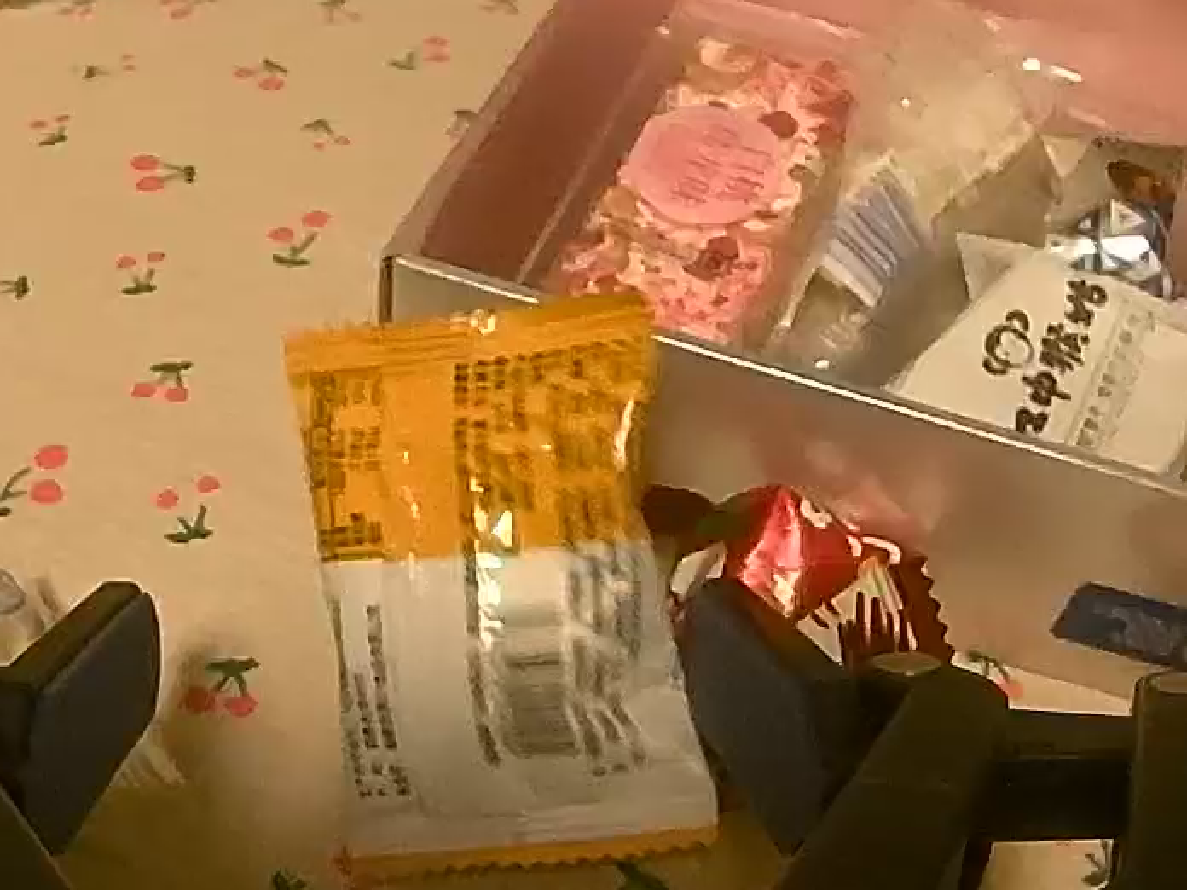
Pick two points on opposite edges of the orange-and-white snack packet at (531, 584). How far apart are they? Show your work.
Physical size ≈ 3.9 cm
Edge pixels: (329, 607), (656, 570)
Apparent size = √((656 - 329)² + (607 - 570)²) = 329 px
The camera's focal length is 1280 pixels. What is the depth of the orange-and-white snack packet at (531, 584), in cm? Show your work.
Distance from the camera = focal length × physical size / apparent size = 1280 × 3.9 / 329 = 15.2 cm
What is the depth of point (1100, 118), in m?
0.31
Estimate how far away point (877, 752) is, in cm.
8.1
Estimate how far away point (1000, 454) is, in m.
0.16
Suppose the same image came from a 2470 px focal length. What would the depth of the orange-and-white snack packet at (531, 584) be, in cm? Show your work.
Distance from the camera = focal length × physical size / apparent size = 2470 × 3.9 / 329 = 29.3 cm
